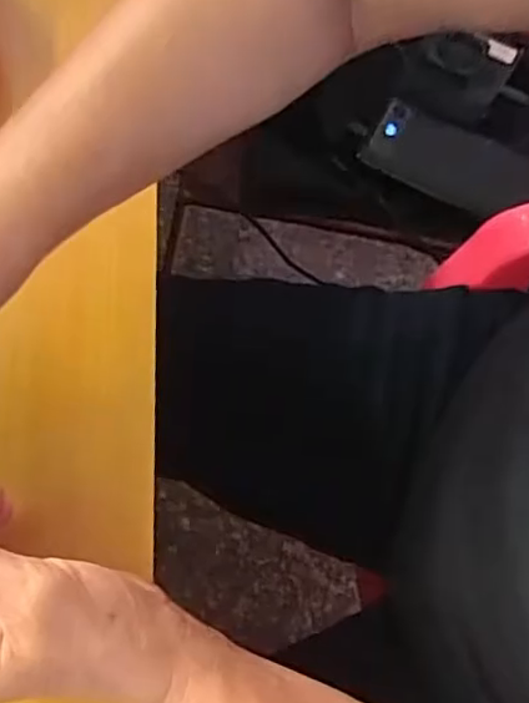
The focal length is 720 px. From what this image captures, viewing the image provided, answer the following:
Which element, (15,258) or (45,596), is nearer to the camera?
(45,596)

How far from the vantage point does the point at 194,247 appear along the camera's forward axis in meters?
0.961

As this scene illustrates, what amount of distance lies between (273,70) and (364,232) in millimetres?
344

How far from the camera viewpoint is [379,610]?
53.9 centimetres

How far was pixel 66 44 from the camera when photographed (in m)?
0.494

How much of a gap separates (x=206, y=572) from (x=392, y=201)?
46.6cm

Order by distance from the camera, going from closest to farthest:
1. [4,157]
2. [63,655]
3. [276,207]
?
1. [63,655]
2. [4,157]
3. [276,207]

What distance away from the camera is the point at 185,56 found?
29.4 centimetres

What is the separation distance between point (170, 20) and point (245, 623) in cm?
69.1

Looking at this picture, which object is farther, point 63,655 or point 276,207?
point 276,207

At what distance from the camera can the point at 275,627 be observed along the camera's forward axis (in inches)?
32.15

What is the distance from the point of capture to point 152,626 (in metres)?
0.263

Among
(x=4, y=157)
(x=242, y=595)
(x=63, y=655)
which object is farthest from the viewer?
(x=242, y=595)

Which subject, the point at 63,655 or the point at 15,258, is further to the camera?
the point at 15,258

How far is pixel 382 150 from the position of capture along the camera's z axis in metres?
0.654

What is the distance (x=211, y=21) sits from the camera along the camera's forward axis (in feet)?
0.953

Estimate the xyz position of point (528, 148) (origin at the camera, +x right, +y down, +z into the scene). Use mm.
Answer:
(211, -164, 683)

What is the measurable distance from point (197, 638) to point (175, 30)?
0.235 m

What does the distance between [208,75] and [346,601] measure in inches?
26.92

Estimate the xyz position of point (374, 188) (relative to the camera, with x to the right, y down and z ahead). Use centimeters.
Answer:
(8.5, -13.2, 65.2)

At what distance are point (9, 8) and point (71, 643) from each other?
16.15 inches

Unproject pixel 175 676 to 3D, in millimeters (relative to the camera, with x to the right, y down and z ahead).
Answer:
(-34, 124, 262)

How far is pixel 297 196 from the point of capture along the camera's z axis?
634 mm
